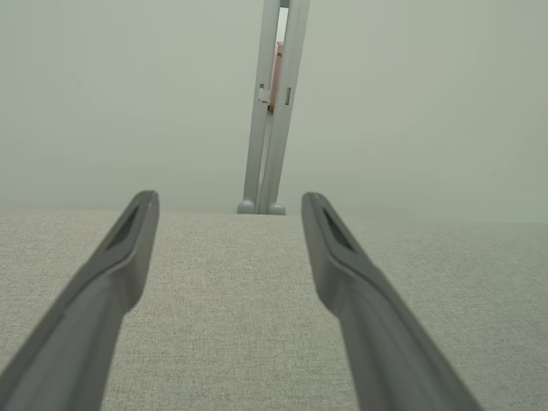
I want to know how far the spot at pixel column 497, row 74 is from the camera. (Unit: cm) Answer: 82.5 cm
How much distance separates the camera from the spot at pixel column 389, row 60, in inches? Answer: 29.6 in
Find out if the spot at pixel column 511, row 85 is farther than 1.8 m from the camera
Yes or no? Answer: No
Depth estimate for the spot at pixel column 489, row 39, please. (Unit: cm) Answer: 78.3 cm
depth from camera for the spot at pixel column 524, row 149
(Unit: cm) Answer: 93.3 cm
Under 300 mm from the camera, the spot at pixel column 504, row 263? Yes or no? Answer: No
